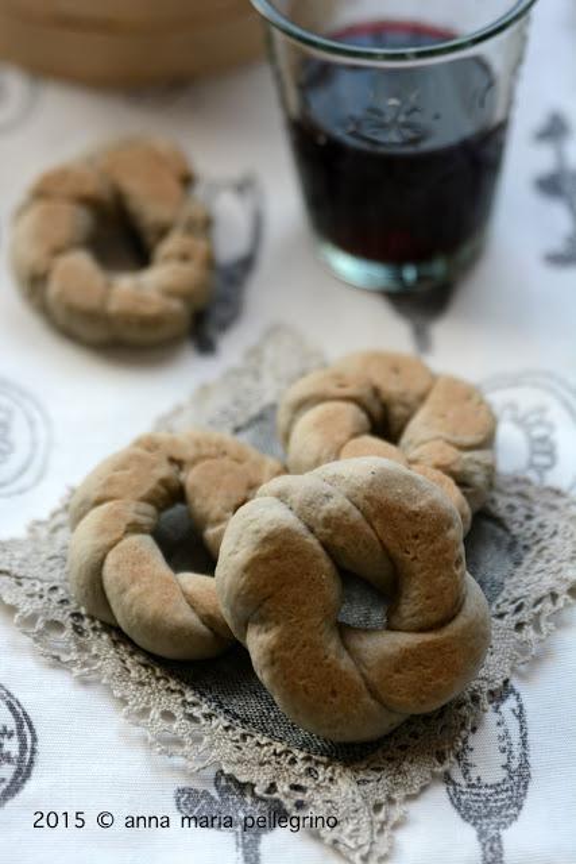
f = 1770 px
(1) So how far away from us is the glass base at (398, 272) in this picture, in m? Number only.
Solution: 0.587
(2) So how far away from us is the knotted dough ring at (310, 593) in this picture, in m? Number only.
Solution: 0.459
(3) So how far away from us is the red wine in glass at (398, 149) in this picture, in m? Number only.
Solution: 0.545
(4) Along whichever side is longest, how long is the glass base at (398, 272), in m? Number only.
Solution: 0.047
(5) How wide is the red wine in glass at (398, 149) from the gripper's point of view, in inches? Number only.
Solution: 2.5
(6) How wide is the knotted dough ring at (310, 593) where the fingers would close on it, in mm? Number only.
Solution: 70
